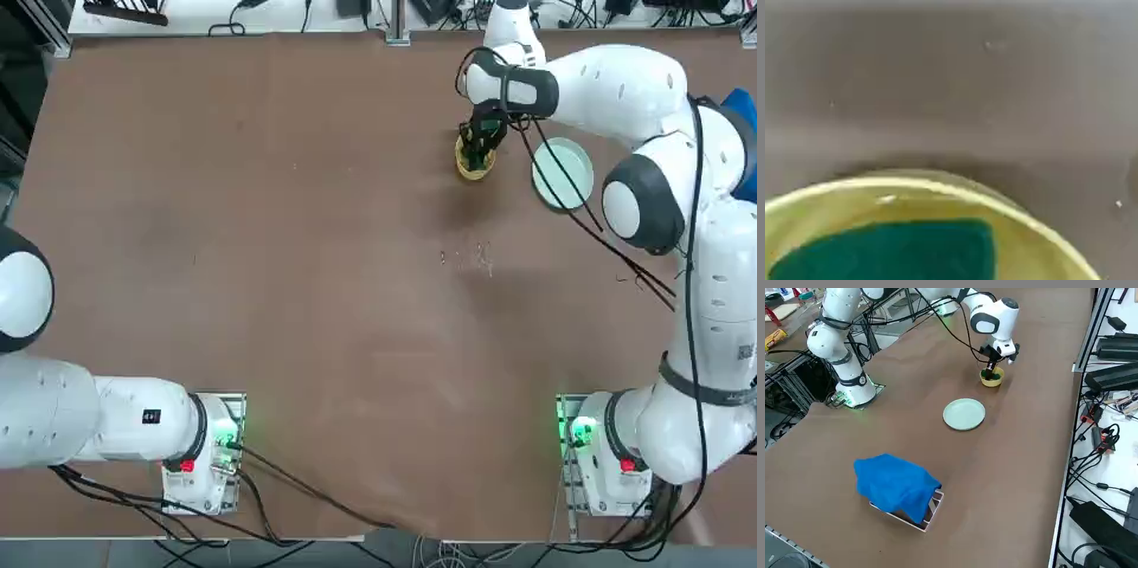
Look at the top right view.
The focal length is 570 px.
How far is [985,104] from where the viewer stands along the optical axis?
6.38 inches

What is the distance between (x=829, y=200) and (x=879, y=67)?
40 mm

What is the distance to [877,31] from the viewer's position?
0.522 feet

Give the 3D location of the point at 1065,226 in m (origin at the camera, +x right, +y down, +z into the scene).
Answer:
(0.034, 0.026, 0.169)

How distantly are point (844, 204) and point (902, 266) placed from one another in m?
0.04

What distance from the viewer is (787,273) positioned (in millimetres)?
140

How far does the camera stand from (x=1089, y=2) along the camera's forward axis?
0.15m

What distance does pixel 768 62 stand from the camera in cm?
16.2

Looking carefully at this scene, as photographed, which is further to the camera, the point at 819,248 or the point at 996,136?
the point at 996,136

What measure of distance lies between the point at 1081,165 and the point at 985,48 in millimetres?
43

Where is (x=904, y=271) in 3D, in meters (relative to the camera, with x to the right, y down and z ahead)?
(-0.012, 0.032, 0.134)

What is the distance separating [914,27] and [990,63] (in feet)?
0.07

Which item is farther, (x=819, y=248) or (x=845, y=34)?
(x=845, y=34)

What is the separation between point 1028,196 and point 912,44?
0.178 feet

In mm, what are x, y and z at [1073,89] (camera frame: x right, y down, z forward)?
(34, -14, 160)

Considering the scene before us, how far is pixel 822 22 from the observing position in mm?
159

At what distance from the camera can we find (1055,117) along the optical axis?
16.2 cm

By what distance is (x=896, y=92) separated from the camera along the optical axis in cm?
16.2

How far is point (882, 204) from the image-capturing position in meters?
0.17

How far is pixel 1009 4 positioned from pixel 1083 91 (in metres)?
0.03
